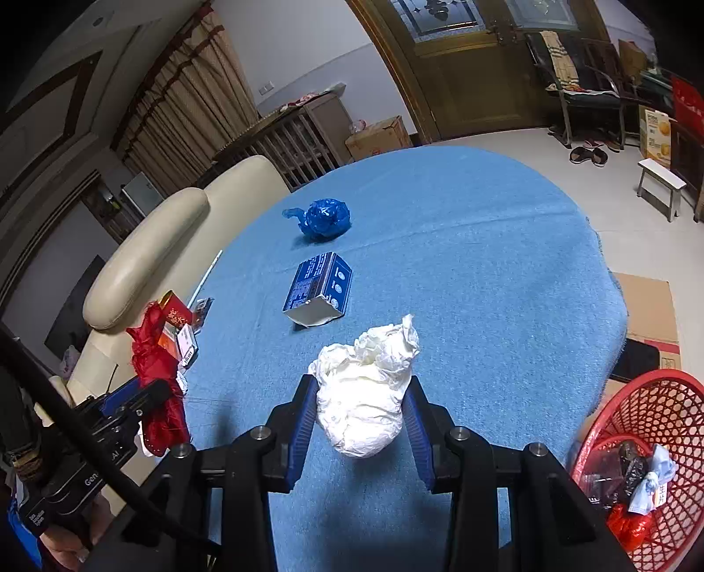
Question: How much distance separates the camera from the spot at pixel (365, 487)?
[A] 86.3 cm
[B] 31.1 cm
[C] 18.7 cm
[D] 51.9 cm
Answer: C

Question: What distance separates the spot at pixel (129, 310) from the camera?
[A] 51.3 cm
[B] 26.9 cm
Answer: A

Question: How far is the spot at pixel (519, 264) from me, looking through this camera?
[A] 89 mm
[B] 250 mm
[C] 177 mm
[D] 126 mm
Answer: B

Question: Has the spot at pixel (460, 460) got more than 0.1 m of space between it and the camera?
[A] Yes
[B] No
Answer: B

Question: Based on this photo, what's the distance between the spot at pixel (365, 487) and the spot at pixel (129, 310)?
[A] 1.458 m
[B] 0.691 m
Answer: B

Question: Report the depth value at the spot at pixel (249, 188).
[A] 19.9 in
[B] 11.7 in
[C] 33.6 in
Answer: C

